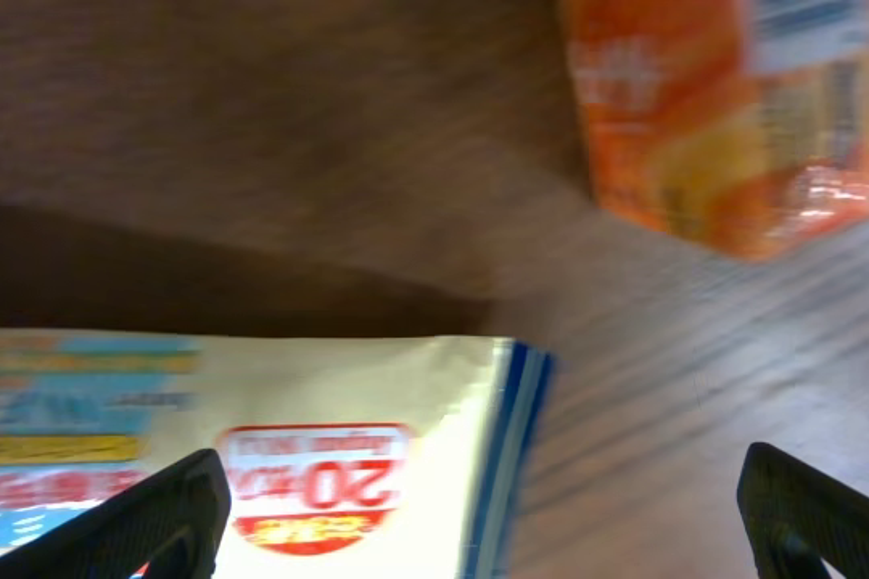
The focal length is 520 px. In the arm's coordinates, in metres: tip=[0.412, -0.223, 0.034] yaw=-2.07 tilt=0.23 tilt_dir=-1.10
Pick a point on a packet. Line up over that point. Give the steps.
Packet: at (369, 431)
Spot straight below the gripper: (467, 401)
Gap right in the image ≈ -0.023 m
Gap up in the image ≈ -0.002 m
Image right, in the arm's axes = (cos(yaw), sin(yaw)) = (cos(-2.07), sin(-2.07)) = (-0.479, -0.878)
Image up, in the arm's axes = (-sin(yaw), cos(yaw)) = (0.878, -0.479)
Move = gap right × image right + gap up × image up = -0.023 × (-0.479, -0.878) + (-0.002) × (0.878, -0.479) = (0.009, 0.021) m
New position = tip + move = (0.412, -0.223) + (0.009, 0.021) = (0.421, -0.202) m
Length of the move = √(0.009² + 0.021²) = 0.023 m
Lined up to begin with (within 0.02 m)? 0.023 ≥ 0.02, so no
